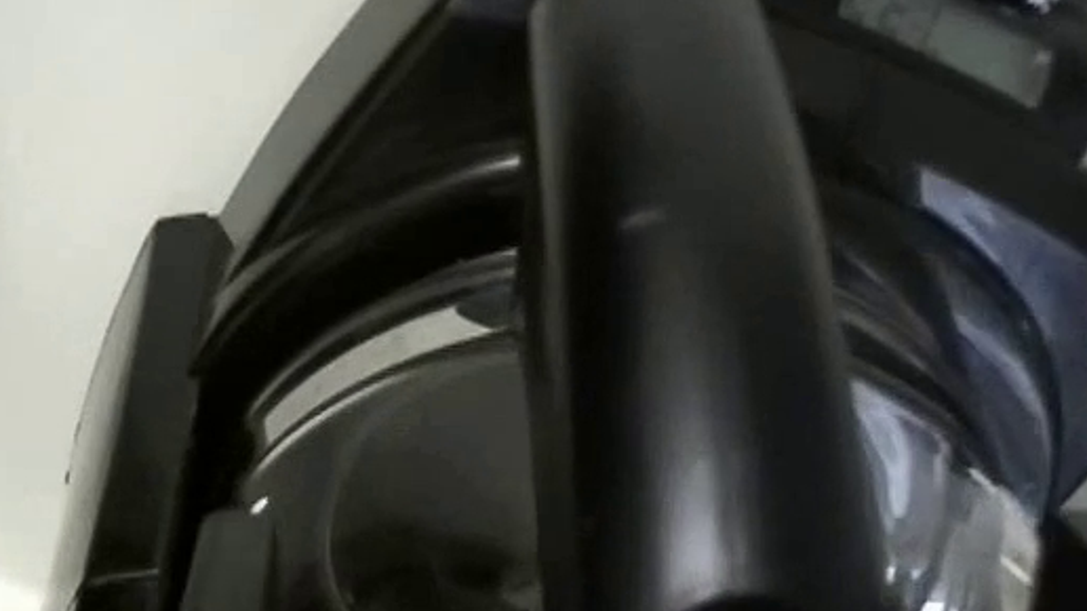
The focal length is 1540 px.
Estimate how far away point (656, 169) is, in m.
0.168
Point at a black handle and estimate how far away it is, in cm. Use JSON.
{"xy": [710, 559], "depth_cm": 14.5}
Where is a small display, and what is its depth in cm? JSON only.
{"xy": [908, 7], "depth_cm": 24.2}
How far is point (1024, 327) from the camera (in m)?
0.266
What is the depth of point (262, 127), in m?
0.306
